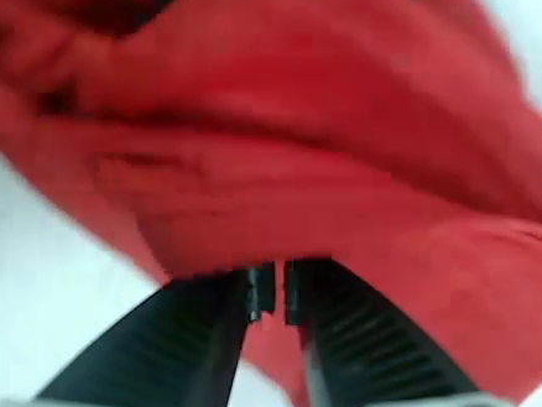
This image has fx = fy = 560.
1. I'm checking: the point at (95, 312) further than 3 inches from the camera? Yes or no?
Yes
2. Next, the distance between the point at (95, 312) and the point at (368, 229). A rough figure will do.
Roughly 3 inches
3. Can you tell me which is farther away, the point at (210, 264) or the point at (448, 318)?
The point at (448, 318)
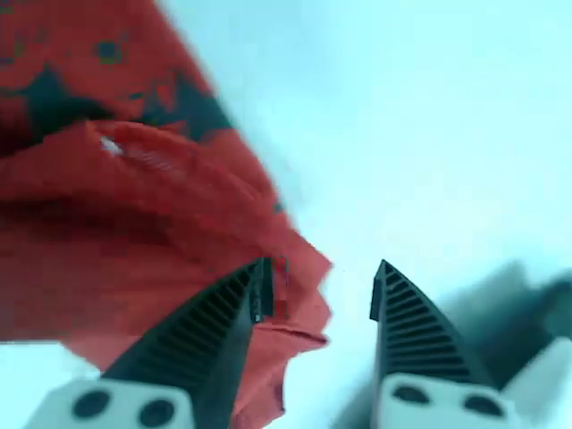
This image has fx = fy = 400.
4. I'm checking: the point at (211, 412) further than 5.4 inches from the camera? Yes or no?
No
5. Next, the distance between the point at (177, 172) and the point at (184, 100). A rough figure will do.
Roughly 1 inch
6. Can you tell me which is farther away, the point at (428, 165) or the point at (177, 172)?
The point at (428, 165)
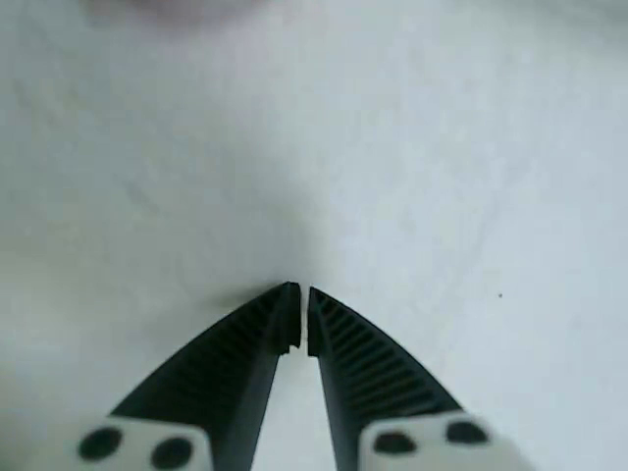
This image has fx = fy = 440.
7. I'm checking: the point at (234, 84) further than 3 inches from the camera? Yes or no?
Yes
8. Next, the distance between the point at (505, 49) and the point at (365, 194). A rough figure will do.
Roughly 2 inches
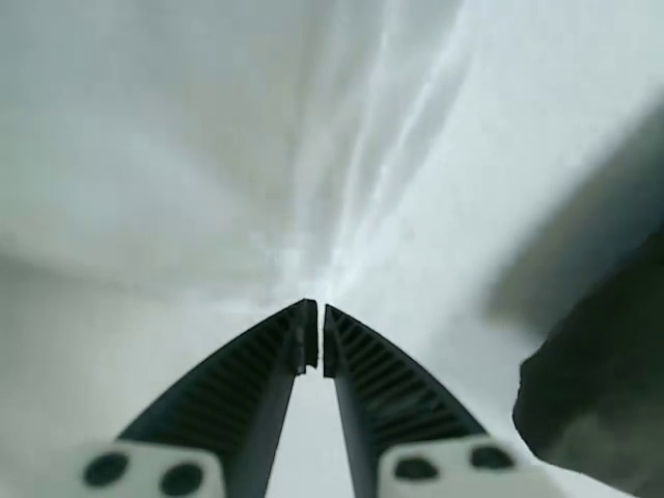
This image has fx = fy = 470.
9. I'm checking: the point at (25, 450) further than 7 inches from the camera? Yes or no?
Yes
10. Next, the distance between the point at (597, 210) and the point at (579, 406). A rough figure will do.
Roughly 3 inches
